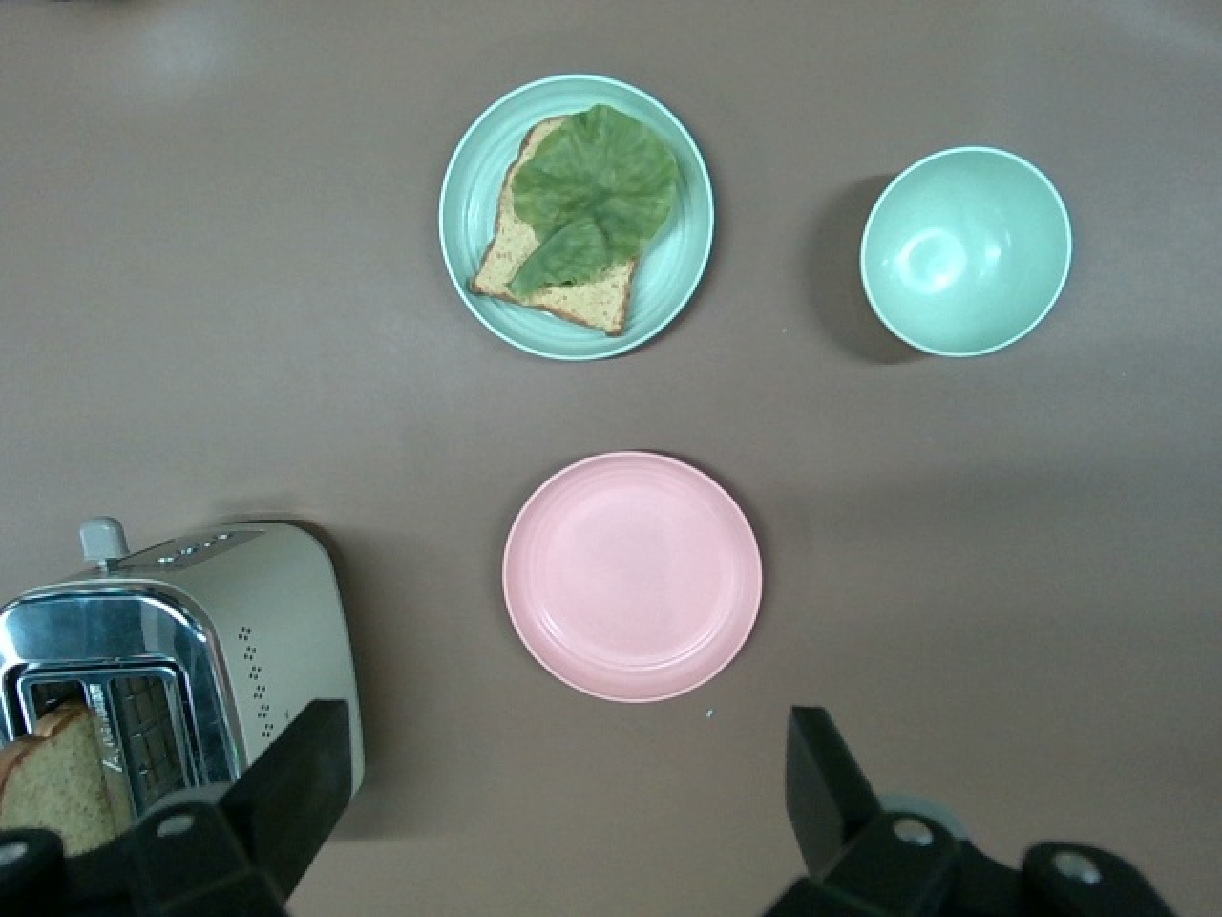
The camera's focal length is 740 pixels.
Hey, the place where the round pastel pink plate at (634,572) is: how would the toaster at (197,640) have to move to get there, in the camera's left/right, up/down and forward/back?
26 cm right, 2 cm up, 15 cm forward
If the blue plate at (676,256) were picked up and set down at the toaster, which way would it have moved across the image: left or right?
left
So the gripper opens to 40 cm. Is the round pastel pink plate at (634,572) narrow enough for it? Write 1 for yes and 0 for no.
1
